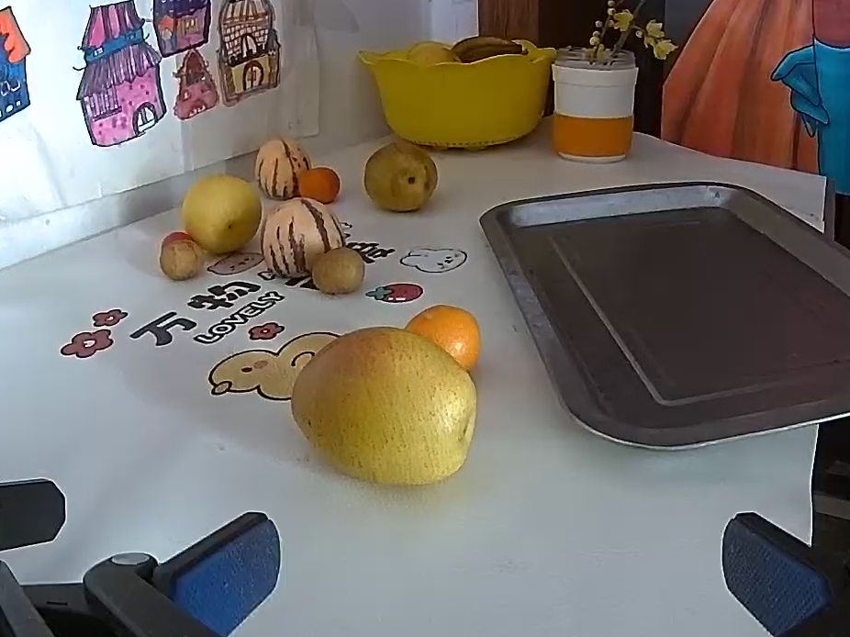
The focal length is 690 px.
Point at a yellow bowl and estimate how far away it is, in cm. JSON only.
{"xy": [439, 100], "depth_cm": 62.6}
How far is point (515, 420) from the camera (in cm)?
27.5
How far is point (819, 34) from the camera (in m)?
0.792
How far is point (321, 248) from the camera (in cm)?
39.3
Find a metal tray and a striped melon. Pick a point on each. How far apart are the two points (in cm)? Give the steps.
Metal tray: at (688, 315), depth ≈ 34.8 cm
Striped melon: at (301, 228), depth ≈ 38.5 cm
Gap in the image plane ≈ 22.1 cm
Depth gap = 38.5 - 34.8 = 3.7 cm
Total distance = √(gap in the image plane² + depth gap²) = √(22.1² + 3.7²) = 22.4 cm
